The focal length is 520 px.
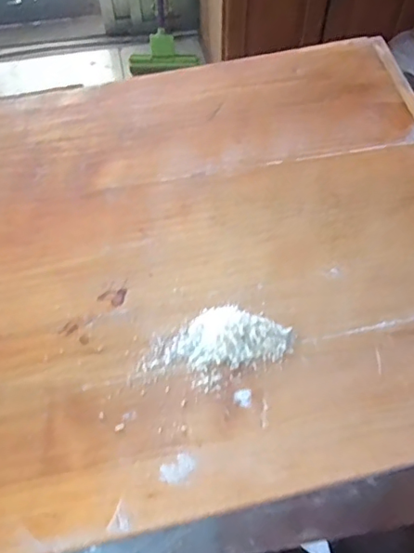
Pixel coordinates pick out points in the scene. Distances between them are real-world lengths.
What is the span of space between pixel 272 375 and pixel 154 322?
6.87 inches

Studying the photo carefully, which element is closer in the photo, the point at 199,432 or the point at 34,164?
the point at 199,432

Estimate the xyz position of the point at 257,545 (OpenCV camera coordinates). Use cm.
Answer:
(6.1, 32.3, 61.3)

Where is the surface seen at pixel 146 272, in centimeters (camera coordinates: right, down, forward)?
(-8.7, -0.4, 75.4)

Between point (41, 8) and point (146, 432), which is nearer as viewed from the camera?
point (146, 432)

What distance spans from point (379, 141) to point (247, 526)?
25.49 inches

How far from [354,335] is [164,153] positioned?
0.421 meters

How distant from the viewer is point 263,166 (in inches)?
33.82

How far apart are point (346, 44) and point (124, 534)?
91.1 cm

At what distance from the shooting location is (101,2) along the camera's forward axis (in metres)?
2.358

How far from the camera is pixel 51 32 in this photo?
256.6 cm

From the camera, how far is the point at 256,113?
92.3cm

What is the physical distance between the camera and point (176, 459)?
0.616m

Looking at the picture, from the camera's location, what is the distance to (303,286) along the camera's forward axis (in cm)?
73.6

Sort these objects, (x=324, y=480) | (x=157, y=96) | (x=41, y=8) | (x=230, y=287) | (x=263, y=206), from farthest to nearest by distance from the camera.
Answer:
(x=41, y=8)
(x=157, y=96)
(x=263, y=206)
(x=230, y=287)
(x=324, y=480)

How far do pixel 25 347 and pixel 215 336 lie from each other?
0.255m

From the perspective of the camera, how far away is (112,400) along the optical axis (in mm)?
656

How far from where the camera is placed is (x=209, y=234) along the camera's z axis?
0.785 metres

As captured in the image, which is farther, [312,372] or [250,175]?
[250,175]

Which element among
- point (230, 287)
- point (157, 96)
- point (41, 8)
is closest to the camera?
point (230, 287)

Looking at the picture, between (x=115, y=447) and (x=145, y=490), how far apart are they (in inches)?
2.48

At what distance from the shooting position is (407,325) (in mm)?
700

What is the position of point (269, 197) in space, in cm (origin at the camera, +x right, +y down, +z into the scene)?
(10.0, -12.3, 82.4)
